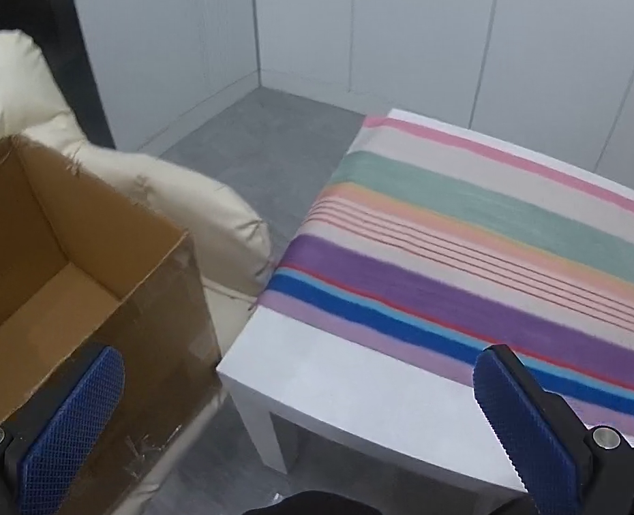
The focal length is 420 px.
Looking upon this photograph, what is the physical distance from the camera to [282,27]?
143.5 cm

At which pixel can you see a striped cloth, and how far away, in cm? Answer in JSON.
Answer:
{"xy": [491, 258], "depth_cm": 48.5}

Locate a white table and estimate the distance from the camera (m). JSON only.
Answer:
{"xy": [369, 422], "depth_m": 0.361}

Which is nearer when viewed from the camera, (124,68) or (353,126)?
(124,68)

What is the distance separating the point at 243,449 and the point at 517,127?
4.074 ft

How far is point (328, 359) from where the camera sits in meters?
0.402

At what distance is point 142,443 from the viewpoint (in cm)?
32.5

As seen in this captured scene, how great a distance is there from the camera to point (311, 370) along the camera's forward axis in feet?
1.297

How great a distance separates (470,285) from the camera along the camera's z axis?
1.506 ft

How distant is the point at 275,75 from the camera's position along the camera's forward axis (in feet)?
5.322

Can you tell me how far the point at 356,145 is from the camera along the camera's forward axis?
64.5 centimetres

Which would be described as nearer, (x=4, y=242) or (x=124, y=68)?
(x=4, y=242)

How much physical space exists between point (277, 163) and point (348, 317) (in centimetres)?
99.1

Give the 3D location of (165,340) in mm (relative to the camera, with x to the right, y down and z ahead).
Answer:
(-113, 64, 295)

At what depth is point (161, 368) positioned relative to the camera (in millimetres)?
305

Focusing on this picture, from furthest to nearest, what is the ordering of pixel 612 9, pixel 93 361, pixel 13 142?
pixel 612 9 > pixel 13 142 > pixel 93 361

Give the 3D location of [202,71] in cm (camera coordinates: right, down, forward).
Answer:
(-41.3, -66.8, 136.7)

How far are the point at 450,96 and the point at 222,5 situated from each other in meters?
0.876

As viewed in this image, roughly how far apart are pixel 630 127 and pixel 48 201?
4.796 ft
